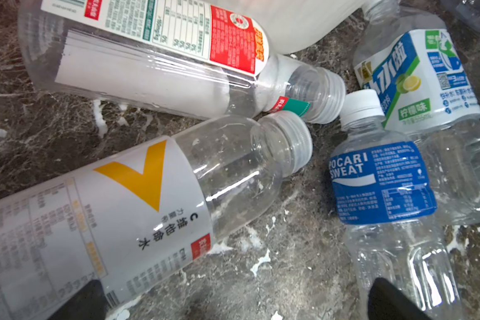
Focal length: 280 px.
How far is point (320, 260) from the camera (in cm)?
21.7
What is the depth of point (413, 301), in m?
0.17
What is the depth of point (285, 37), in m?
0.22
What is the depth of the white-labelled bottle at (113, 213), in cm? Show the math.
Actual span ≈ 6.0 cm
Opposite edges: (89, 164), (150, 287)
Span in the image = √((150 − 89)² + (287 − 164)²) = 137 px
Distance from the camera = focal length × actual span ÷ span in the image = 280 × 6.0 ÷ 137 = 12.3 cm
